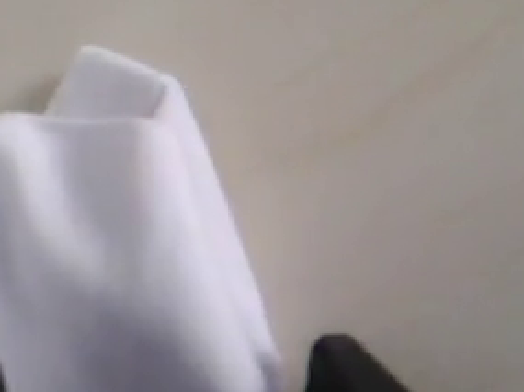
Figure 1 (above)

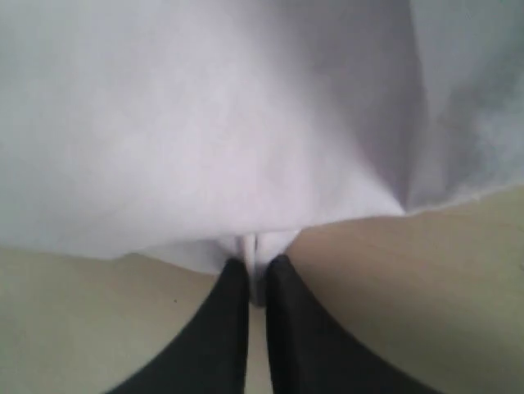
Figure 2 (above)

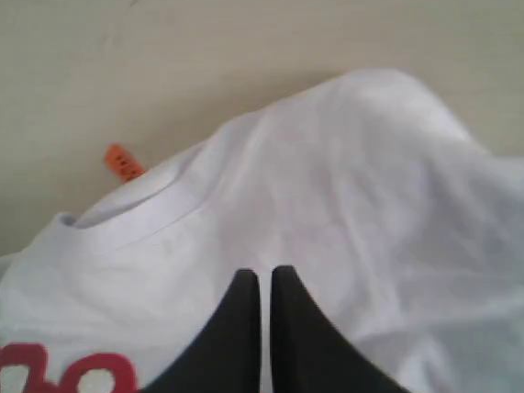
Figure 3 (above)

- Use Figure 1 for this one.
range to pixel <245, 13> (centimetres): 14
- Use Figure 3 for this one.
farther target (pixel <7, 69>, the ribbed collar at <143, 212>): pixel <7, 69>
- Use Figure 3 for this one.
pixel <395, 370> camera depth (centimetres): 21
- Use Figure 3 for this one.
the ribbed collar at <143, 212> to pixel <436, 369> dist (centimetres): 15
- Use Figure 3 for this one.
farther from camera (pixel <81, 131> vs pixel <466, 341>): pixel <81, 131>
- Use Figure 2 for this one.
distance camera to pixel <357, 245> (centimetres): 11
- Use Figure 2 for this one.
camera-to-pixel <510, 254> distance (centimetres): 9
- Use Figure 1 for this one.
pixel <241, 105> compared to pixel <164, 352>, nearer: pixel <164, 352>
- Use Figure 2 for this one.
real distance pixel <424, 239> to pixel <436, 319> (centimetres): 2
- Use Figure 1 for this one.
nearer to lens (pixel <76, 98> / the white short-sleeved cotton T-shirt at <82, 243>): white short-sleeved cotton T-shirt at <82, 243>
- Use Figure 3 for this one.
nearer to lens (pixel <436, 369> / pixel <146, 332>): pixel <436, 369>
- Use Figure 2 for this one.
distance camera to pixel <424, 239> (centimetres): 10
